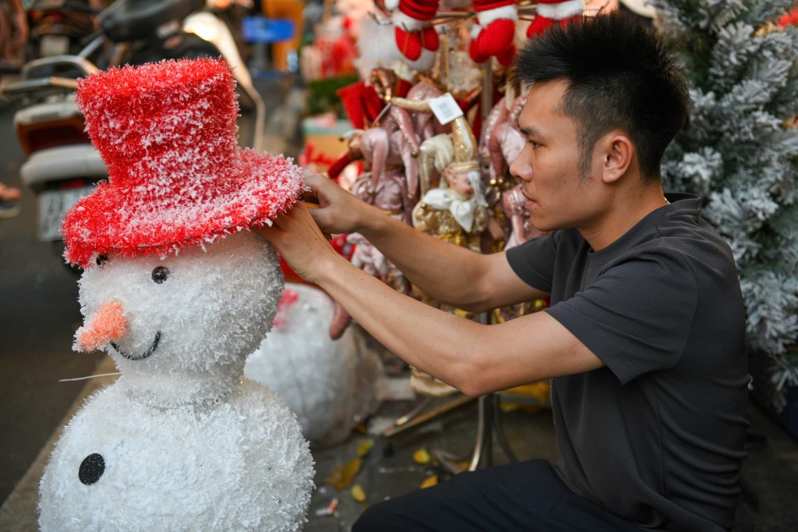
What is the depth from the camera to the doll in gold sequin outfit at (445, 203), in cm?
214.8
